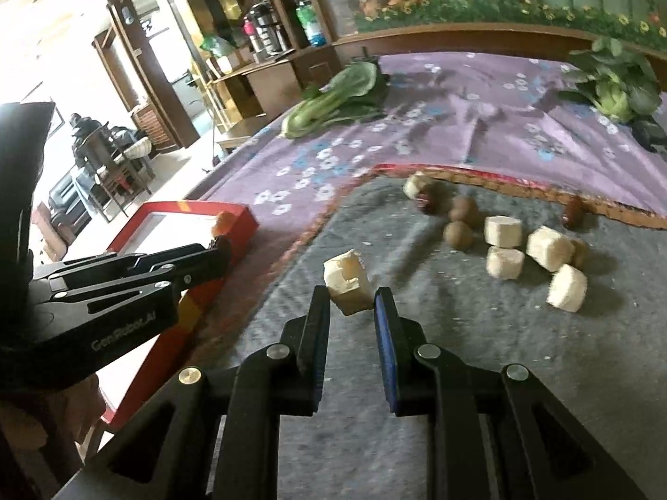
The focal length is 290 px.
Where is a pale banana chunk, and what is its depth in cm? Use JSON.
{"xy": [347, 282], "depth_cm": 11.7}
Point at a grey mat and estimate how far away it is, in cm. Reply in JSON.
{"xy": [484, 329], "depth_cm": 16.2}
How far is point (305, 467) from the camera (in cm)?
12.7
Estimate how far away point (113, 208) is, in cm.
269.7
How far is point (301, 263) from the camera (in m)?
0.249
